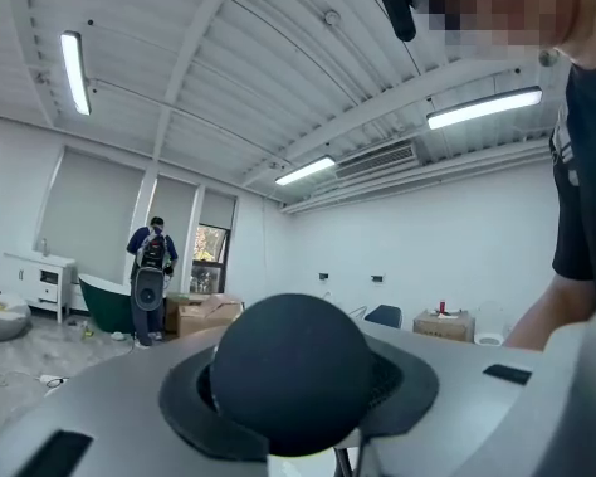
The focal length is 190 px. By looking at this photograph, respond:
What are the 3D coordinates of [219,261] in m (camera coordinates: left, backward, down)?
(1.633, -3.759, 0.483)

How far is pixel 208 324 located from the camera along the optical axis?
82.06 inches

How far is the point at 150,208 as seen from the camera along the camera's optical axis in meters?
2.79

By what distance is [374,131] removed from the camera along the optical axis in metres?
2.11

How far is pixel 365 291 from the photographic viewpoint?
312.3 cm

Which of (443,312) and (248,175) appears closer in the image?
(443,312)

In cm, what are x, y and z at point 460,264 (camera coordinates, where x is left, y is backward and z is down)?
(-222.5, -212.2, 39.0)

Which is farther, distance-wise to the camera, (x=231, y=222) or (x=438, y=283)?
(x=231, y=222)

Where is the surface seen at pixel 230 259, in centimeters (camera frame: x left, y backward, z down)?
(137.2, -373.0, 44.6)

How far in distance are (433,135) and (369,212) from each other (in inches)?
66.03

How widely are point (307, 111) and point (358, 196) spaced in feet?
6.45

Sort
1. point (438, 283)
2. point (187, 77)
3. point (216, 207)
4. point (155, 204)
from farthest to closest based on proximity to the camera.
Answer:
1. point (216, 207)
2. point (155, 204)
3. point (438, 283)
4. point (187, 77)

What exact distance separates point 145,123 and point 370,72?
2.94 metres

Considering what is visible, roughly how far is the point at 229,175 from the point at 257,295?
2595mm

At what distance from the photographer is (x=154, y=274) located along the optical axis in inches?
70.31

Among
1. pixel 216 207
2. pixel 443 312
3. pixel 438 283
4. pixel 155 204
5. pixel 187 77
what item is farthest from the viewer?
pixel 216 207

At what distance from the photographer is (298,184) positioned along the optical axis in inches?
151.89

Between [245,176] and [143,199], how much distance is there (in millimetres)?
1924

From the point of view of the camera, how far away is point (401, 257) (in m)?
2.77

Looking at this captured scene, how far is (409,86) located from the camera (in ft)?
4.28

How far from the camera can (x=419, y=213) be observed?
265.9 cm

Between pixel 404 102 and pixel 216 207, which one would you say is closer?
pixel 404 102

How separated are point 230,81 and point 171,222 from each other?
2.61 meters
